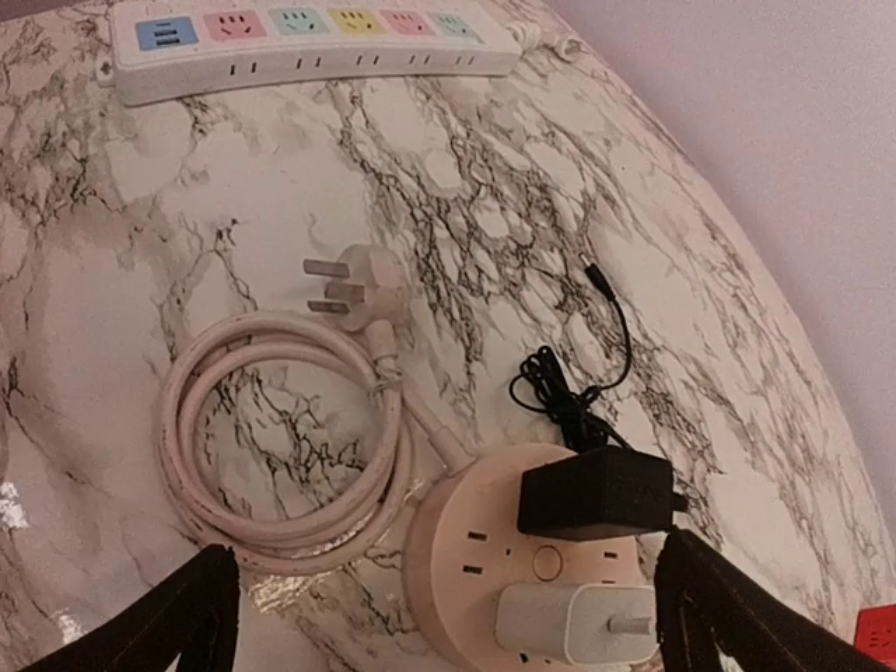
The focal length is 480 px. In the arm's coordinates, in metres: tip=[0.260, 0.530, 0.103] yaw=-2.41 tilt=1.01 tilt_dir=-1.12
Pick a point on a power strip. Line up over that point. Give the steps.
Power strip: pixel (185, 48)
Where the gripper would land: (344, 573)
Gap right in the image ≈ -0.123 m
Gap up in the image ≈ 0.237 m
Image right, in the arm's axes = (cos(yaw), sin(yaw)) = (cos(-2.41), sin(-2.41)) = (-0.744, -0.668)
Image up, in the arm's axes = (-sin(yaw), cos(yaw)) = (0.668, -0.744)
Move = gap right · image right + gap up · image up = -0.123 · (-0.744, -0.668) + 0.237 · (0.668, -0.744) = (0.250, -0.094) m
Target = tip + move = (0.260, 0.530) + (0.250, -0.094) = (0.510, 0.436) m
Distance to move = √(0.250² + (-0.094)²) = 0.267 m
Already lined up (within 0.02 m)? 0.267 ≥ 0.02, so no
